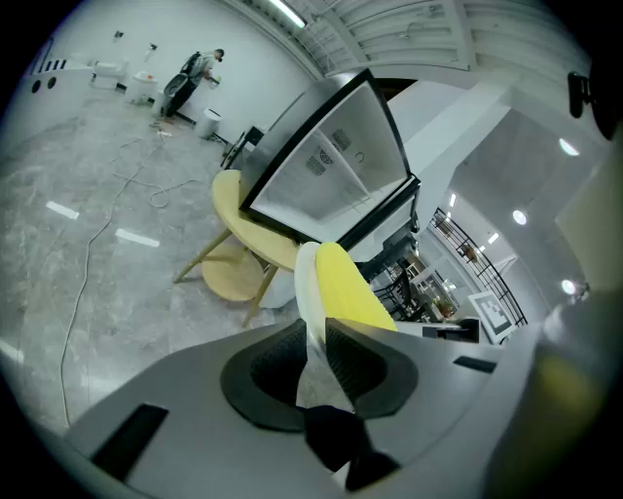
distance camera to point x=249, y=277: 81.1 centimeters.
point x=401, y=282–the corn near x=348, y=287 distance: 211.8 centimeters.
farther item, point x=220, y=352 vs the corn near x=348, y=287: The corn near x=348, y=287.
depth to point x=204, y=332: 64.2 centimeters.
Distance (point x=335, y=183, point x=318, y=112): 40.3 centimeters.
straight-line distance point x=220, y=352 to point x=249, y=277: 83.7 centimeters.
